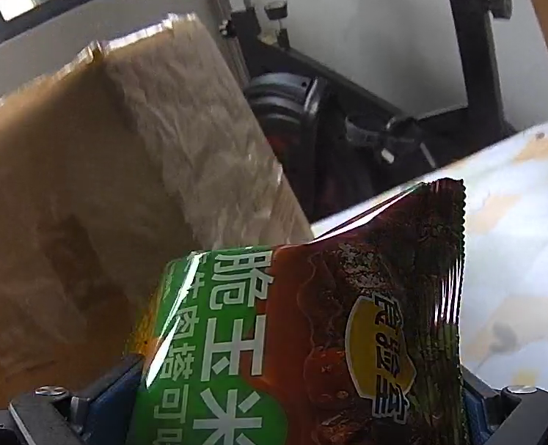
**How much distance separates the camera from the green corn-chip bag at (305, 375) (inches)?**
4.0

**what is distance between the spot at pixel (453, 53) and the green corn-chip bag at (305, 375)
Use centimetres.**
131.7

